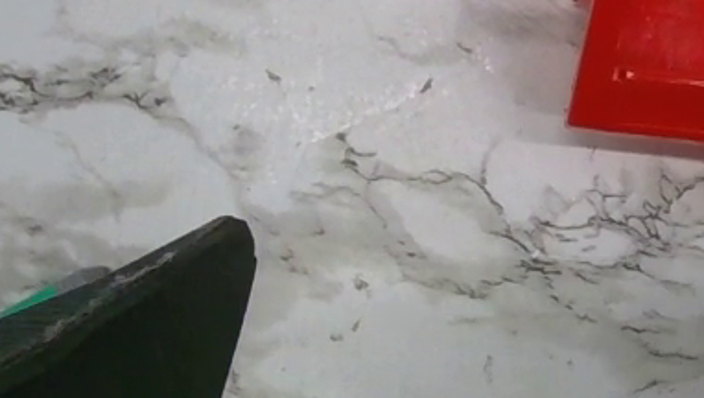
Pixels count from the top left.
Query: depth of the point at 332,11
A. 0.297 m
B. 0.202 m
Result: A. 0.297 m
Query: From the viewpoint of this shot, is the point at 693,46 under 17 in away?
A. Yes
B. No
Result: A. Yes
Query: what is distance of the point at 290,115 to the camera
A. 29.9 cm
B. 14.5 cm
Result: A. 29.9 cm
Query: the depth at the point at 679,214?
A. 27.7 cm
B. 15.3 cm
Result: A. 27.7 cm
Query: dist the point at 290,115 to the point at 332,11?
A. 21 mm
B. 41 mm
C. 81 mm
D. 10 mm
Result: B. 41 mm
